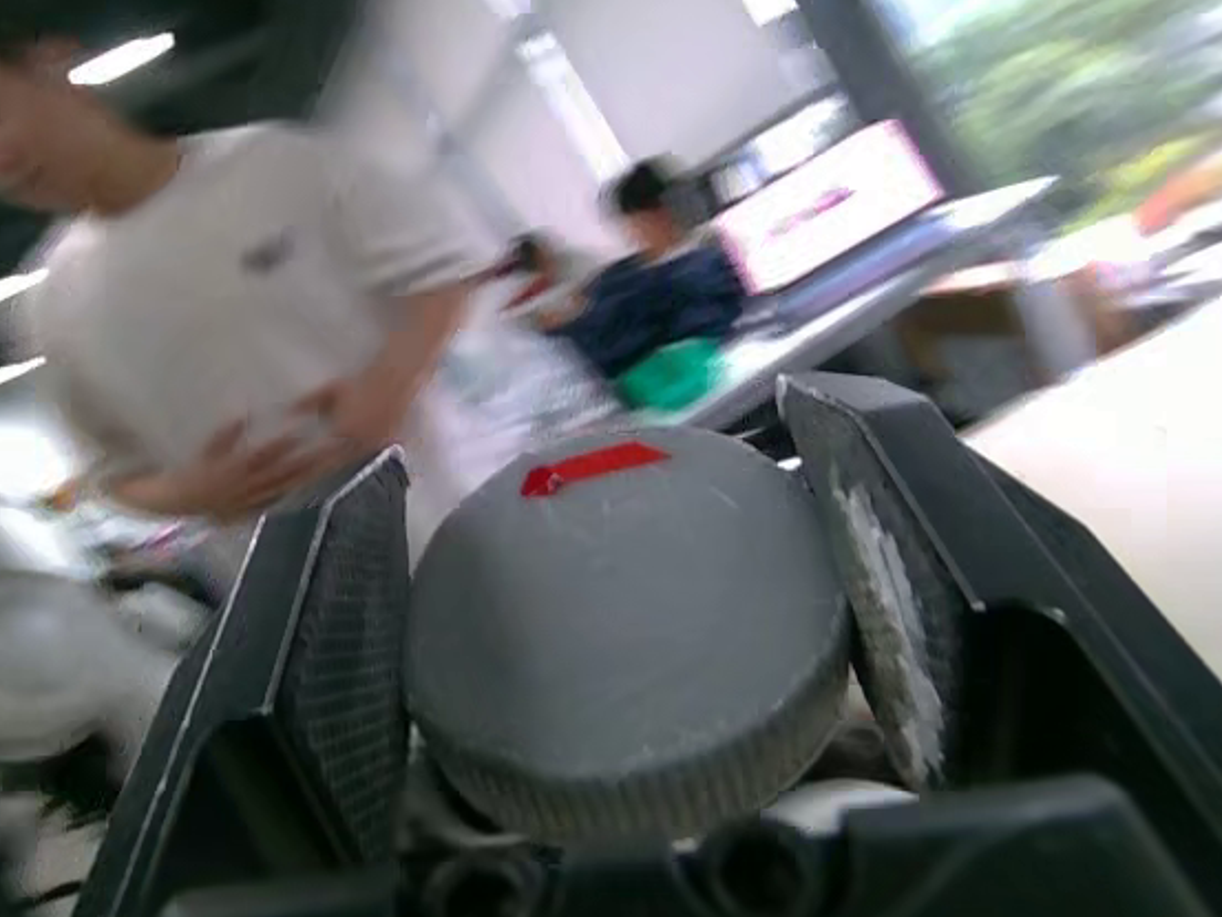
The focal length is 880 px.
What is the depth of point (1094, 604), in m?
0.063
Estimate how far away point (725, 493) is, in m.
0.094
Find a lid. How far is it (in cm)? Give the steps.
Location: (624, 626)
Edges: (407, 667), (847, 605)
Size in the image = √((847 - 407)² + (667 - 605)²) = 444 px
True size ≈ 4.3 cm
Depth = focal length · true size / size in the image = 880 · 4.3 / 444 = 8.5 cm
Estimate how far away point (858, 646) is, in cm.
8.2
